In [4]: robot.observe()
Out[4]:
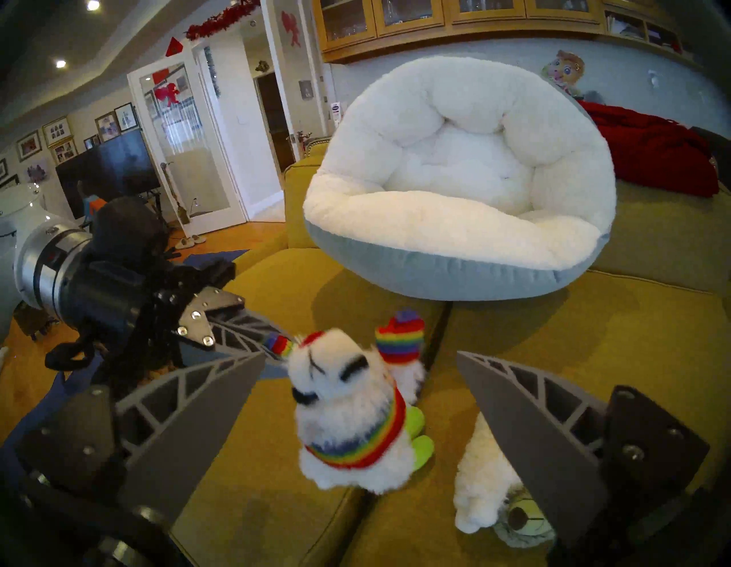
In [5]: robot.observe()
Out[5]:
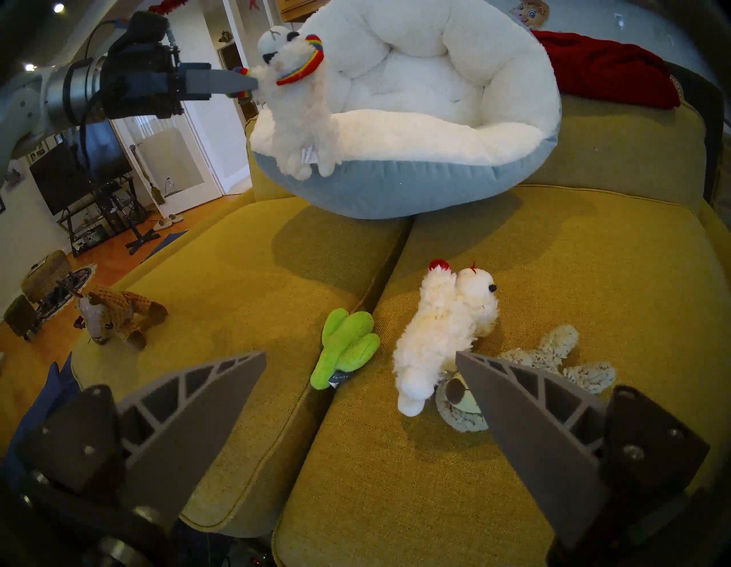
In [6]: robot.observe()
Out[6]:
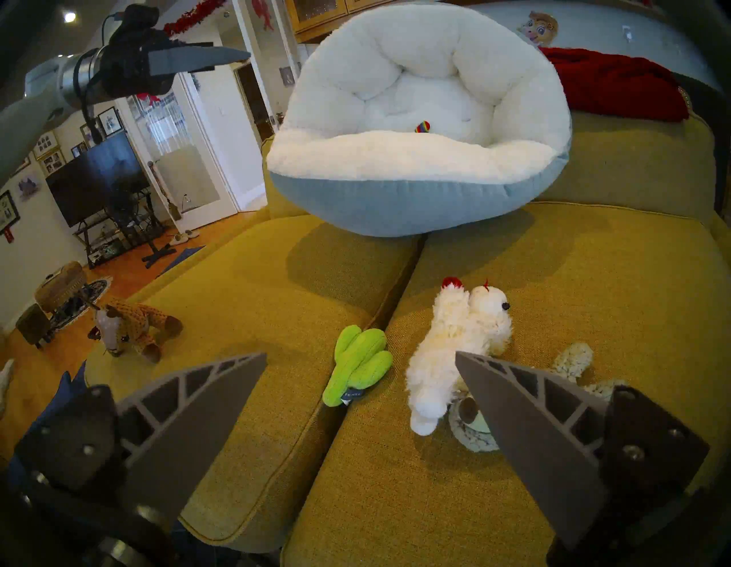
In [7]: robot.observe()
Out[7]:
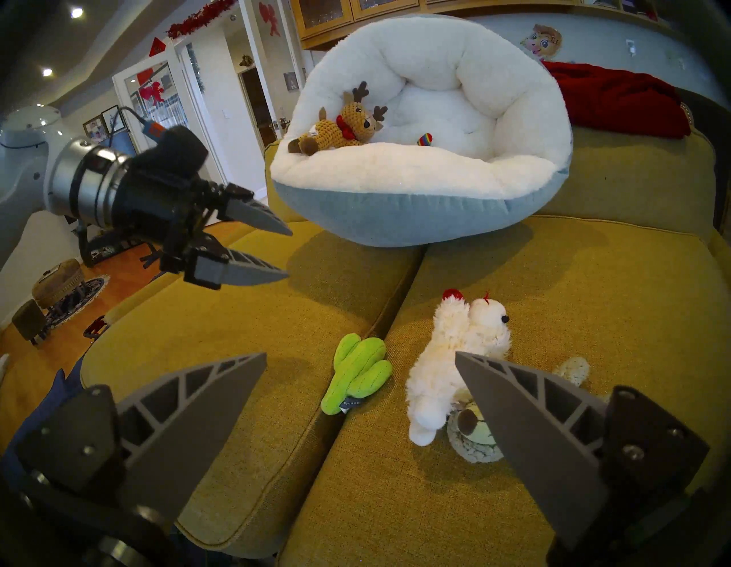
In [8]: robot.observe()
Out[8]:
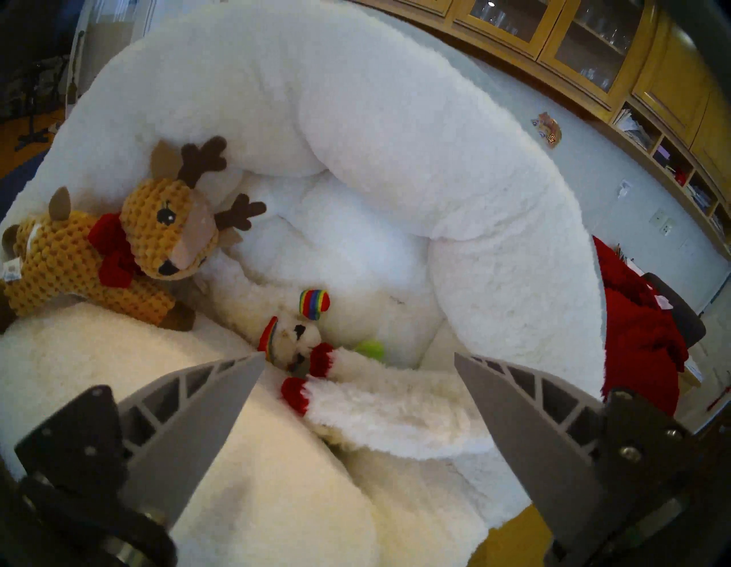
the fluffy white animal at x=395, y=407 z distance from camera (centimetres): 18.8
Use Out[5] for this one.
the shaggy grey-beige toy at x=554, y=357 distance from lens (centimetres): 22.5
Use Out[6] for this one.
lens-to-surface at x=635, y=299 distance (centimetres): 27.7
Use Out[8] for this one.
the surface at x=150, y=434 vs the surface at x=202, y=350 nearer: surface at x=150, y=434
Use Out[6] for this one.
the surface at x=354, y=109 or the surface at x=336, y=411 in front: surface at x=336, y=411
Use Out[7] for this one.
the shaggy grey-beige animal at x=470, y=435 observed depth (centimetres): 19.8
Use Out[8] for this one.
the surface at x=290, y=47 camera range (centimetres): 13.3
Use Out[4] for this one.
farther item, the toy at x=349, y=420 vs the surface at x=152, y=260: surface at x=152, y=260
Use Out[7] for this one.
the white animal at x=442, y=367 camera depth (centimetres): 22.8
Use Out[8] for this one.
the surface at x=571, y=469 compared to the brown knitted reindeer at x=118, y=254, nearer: surface at x=571, y=469
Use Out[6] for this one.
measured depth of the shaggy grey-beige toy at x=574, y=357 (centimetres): 22.8
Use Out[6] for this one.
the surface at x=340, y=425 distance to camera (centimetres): 32.2
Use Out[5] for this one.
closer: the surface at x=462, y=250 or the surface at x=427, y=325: surface at x=427, y=325
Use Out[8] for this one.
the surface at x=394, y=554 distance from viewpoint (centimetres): 15.1
